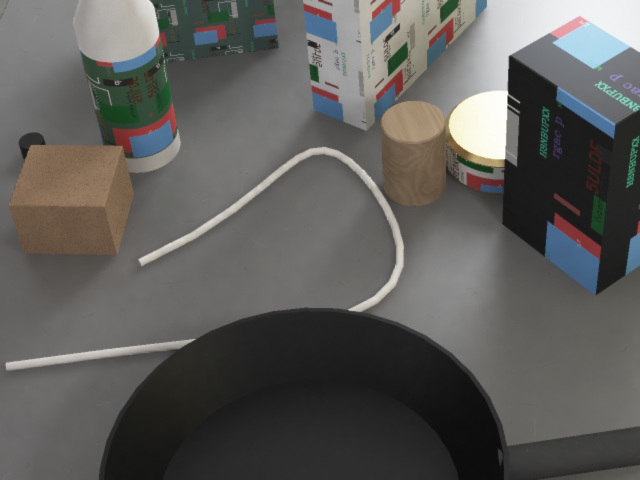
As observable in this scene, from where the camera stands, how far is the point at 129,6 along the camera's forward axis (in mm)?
936

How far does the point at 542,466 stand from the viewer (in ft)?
2.505

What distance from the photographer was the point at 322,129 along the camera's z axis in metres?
1.050

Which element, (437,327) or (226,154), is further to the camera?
(226,154)

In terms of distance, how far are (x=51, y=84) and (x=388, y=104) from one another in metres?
0.286

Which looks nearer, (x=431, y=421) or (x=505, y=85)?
(x=431, y=421)

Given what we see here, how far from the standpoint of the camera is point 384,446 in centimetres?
82.9

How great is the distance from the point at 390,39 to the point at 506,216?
0.565 ft

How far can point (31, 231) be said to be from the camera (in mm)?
958

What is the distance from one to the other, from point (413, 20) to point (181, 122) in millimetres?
202

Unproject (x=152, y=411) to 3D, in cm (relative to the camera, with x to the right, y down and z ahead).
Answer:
(-10.4, 10.7, 82.7)

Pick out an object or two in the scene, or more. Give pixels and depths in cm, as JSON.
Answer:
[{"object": "box", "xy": [72, 199], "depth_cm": 93.9}]

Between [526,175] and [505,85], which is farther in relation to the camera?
[505,85]

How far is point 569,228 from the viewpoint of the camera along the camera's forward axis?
0.893 meters

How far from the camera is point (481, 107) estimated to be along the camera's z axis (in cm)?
100.1

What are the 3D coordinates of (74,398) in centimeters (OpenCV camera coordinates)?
(-16.2, 10.5, 87.8)

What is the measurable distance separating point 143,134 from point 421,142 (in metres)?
0.216

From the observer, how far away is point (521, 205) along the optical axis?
928mm
